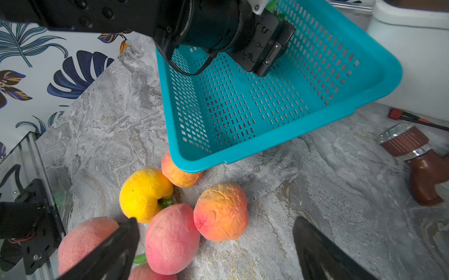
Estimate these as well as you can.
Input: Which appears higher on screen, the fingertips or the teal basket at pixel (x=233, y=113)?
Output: In the picture, the teal basket at pixel (x=233, y=113) appears higher than the fingertips.
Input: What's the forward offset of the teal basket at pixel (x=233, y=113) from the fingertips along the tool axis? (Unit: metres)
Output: Approximately 0.235 metres.
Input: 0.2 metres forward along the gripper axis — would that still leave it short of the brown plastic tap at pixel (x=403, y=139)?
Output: No.
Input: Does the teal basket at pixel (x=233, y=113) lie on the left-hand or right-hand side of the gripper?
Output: Right.
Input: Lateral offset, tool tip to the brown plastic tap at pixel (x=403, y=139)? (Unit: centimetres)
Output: My estimate is 22.3 centimetres right.
